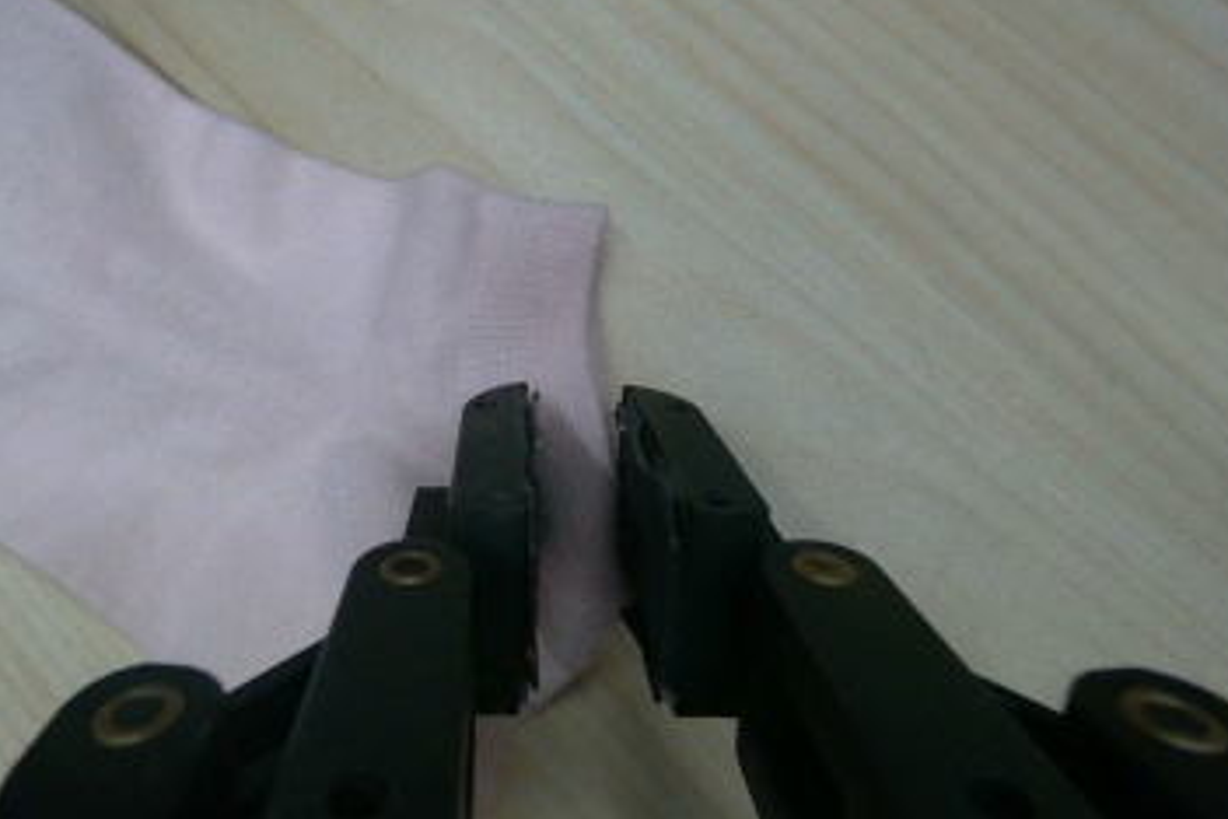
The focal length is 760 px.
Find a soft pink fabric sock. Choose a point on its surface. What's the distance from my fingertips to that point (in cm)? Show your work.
Where the fingertips would meet: pixel (569, 446), depth ≈ 11.2 cm
Soft pink fabric sock: pixel (138, 330), depth ≈ 11.9 cm
Forward = object depth - fingertip depth = 11.9 - 11.2 = 0.7 cm
Right of the fingertips ≈ -6.7 cm
Down from the fingertips ≈ -1.8 cm
Distance = √(forward² + right² + down²) = √(0.7² + (-6.7)² + (-1.8)²) = 7.0 cm
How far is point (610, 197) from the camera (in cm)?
12.5
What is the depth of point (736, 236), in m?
0.123
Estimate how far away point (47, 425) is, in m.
0.118
